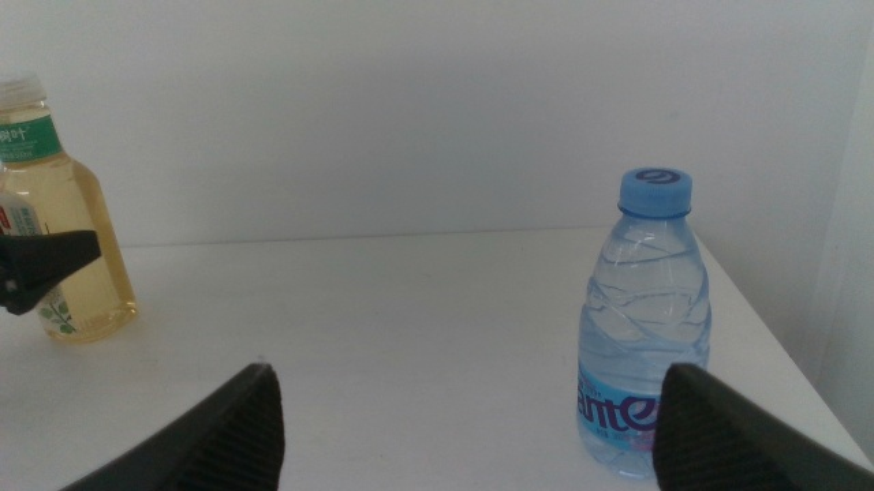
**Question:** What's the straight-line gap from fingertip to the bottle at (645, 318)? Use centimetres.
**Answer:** Around 19.3 cm to the bottle at (645, 318).

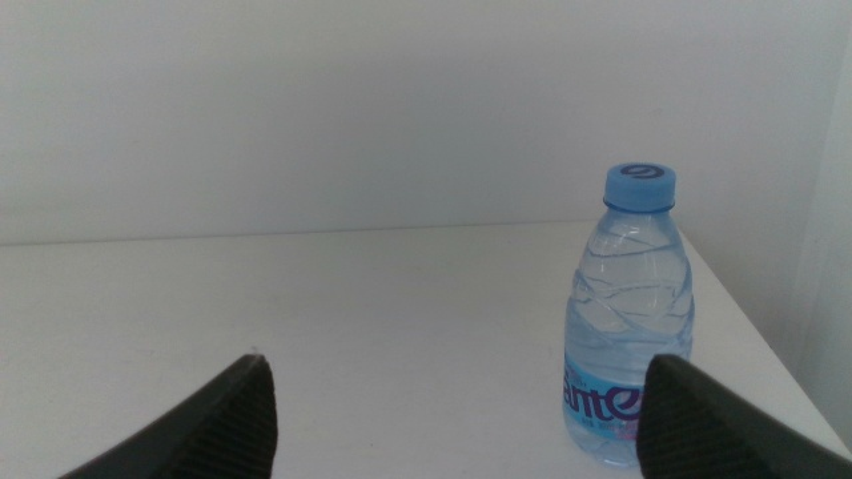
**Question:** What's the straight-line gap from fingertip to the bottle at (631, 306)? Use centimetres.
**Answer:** Around 19.3 cm to the bottle at (631, 306).

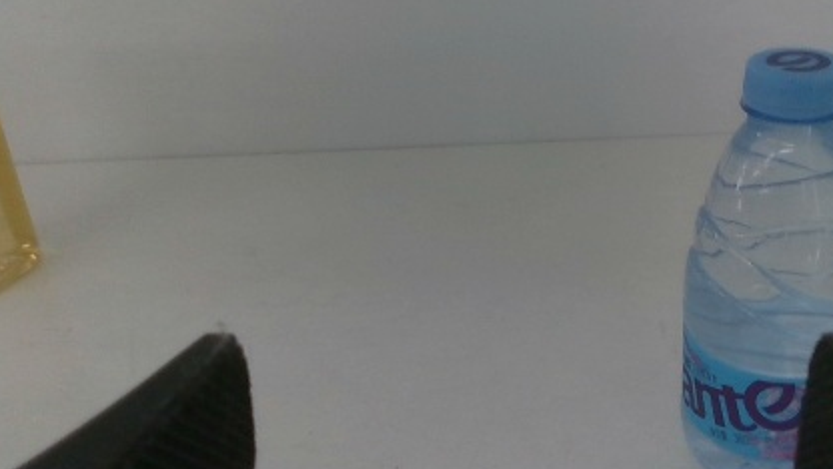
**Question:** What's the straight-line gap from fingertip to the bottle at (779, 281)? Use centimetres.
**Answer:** Around 19.5 cm to the bottle at (779, 281).

